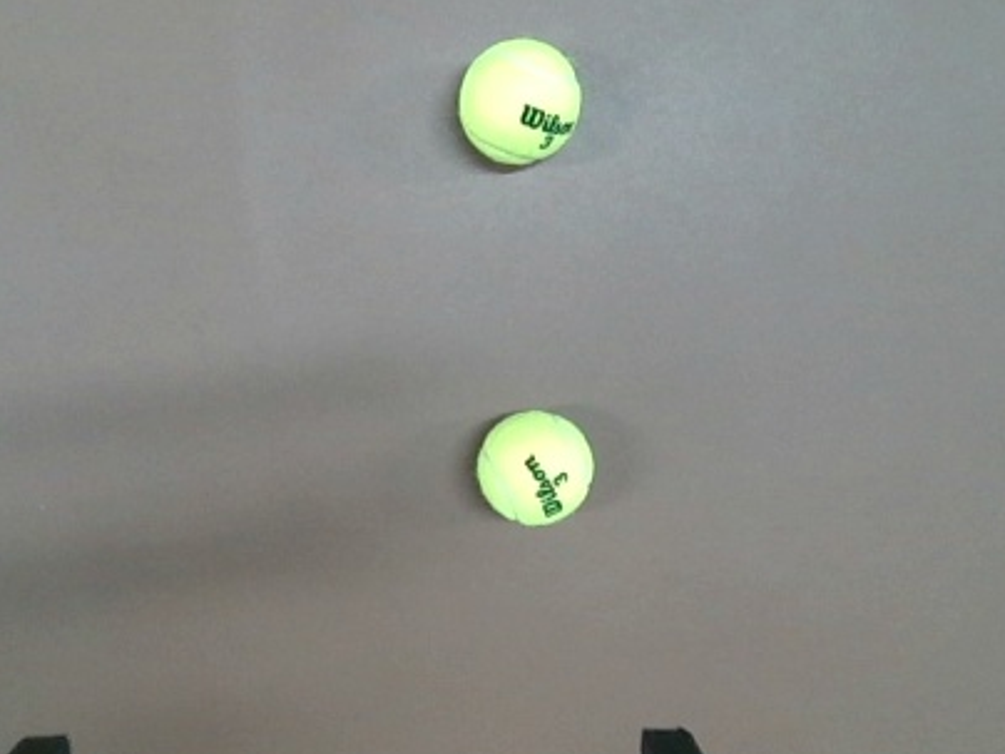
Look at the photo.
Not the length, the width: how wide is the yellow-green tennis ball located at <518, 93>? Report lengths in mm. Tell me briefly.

About 66 mm.

